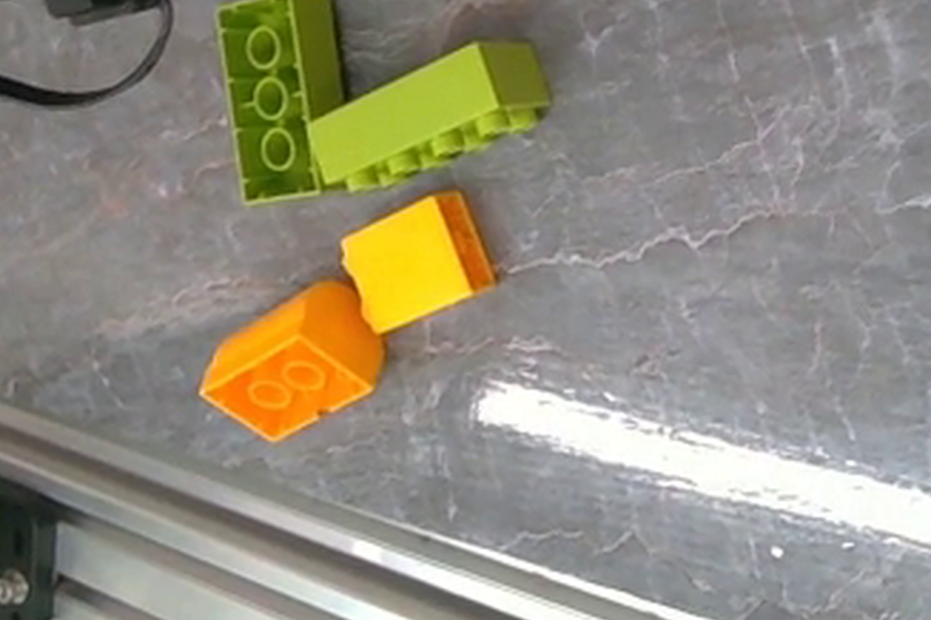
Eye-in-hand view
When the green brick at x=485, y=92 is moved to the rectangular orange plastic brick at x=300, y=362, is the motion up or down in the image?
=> down
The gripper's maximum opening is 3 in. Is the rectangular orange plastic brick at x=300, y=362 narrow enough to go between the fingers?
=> yes
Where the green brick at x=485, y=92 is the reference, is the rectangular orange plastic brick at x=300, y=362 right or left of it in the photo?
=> left
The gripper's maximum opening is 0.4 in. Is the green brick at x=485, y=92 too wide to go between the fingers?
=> yes
